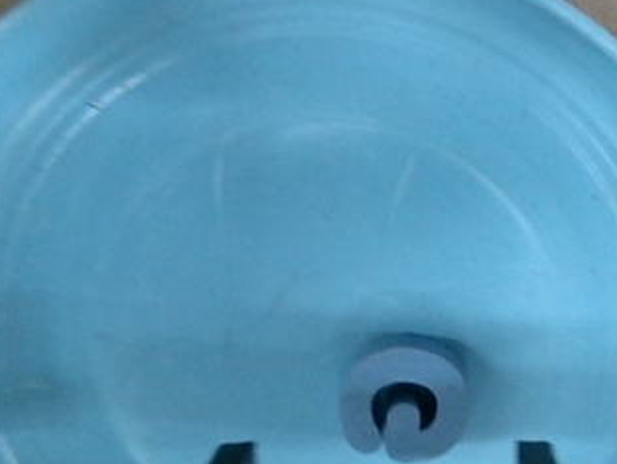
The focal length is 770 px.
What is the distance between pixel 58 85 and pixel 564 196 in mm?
111

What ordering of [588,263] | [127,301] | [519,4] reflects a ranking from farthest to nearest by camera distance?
[127,301] → [588,263] → [519,4]

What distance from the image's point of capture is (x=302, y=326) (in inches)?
7.24

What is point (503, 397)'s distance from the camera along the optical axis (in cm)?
18.0

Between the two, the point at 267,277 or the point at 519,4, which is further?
the point at 267,277

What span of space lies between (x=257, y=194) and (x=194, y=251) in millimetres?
20

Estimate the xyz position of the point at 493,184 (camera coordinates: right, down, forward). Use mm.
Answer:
(41, -10, 166)

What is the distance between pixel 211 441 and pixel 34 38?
0.101 metres

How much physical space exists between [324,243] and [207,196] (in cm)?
2.8

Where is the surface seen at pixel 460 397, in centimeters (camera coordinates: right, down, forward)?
(3.5, 3.9, 17.6)

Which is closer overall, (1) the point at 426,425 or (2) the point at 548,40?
(2) the point at 548,40

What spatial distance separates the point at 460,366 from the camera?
0.178 m

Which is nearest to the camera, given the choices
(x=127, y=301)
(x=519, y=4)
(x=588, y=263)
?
(x=519, y=4)

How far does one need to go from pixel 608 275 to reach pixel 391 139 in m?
0.057

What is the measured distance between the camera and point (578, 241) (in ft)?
0.539

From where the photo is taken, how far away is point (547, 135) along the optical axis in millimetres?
157

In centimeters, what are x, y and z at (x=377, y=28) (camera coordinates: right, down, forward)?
(1.4, -4.2, 15.6)

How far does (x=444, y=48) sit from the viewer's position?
15.4cm

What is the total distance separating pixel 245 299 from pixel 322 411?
0.110 feet

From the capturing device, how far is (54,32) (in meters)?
0.160

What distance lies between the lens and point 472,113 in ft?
0.527

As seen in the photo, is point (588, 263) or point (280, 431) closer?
point (588, 263)

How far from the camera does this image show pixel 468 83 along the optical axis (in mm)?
158
